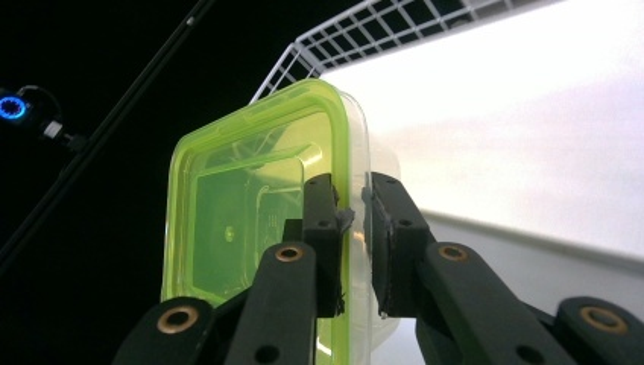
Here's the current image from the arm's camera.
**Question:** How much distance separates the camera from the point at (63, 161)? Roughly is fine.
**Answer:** 965 mm

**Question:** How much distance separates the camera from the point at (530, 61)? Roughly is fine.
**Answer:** 186 mm

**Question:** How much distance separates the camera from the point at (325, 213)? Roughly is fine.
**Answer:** 86 mm

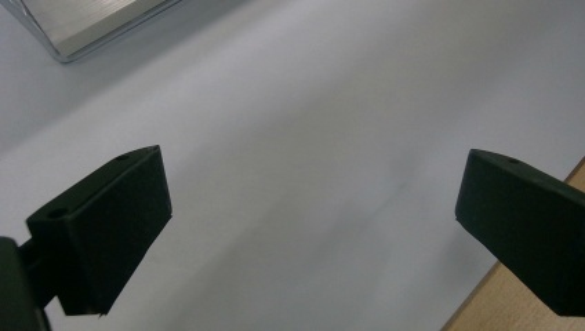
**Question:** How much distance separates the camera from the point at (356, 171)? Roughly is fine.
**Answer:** 141 mm

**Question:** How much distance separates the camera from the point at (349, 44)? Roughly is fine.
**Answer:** 182 mm

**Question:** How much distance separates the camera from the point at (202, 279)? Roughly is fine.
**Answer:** 123 mm

